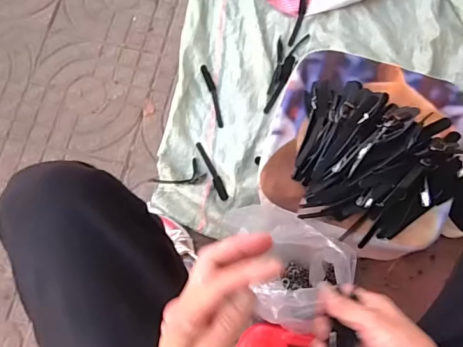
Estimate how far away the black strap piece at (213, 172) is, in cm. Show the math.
Opposite edges: (200, 142), (225, 200)
Actual size ≈ 12.6 cm
Size in pixels = √((225 − 200)² + (200 − 142)²) = 63 px
Focal length ≈ 420 px
Depth = focal length × actual size ÷ size in pixels = 420 × 12.6 ÷ 63 = 84.0 cm
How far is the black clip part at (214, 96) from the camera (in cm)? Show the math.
Opposite edges: (203, 64), (223, 127)
Actual size ≈ 13.6 cm
Size in pixels = √((223 − 203)² + (127 − 64)²) = 66 px
Depth = focal length × actual size ÷ size in pixels = 420 × 13.6 ÷ 66 = 86.5 cm
